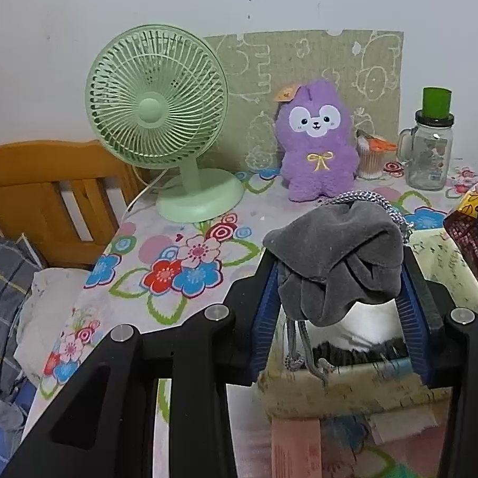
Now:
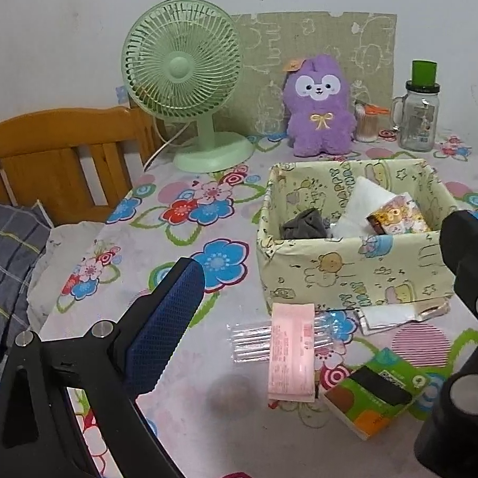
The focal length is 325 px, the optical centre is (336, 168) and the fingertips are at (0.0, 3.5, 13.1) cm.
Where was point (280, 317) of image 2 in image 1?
[281, 435]
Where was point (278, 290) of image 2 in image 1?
[277, 409]
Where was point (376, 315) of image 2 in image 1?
[390, 424]
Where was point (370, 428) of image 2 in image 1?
out of view
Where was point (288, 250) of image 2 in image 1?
[288, 382]
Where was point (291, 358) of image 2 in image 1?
out of view
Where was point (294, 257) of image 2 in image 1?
[295, 388]
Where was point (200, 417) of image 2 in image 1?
out of view
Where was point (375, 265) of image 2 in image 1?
[390, 386]
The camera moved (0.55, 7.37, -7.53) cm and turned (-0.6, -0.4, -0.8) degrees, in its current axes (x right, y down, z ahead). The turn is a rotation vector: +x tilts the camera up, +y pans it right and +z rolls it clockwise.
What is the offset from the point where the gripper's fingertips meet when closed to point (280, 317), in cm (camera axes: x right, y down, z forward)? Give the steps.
Match in image 1: (281, 435)
Lens distortion: too large to triangulate
Depth: about 26.5 cm
Right of the camera: about -5.0 cm
Down from the camera: about 13.3 cm
Offset = (right, down, depth) - fingertips = (-5.0, 13.3, 26.5) - (0.0, 3.5, 13.1) = (-5.0, 9.8, 13.4) cm
Between the fingers? no
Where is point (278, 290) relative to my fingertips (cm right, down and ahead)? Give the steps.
Match in image 1: (277, 409)
Lens distortion: too large to triangulate
Depth: about 27.8 cm
Right of the camera: about -5.3 cm
Down from the camera: about 11.2 cm
Offset = (right, down, depth) - fingertips = (-5.3, 11.2, 27.8) - (0.0, 3.5, 13.1) = (-5.3, 7.7, 14.7) cm
Between the fingers? no
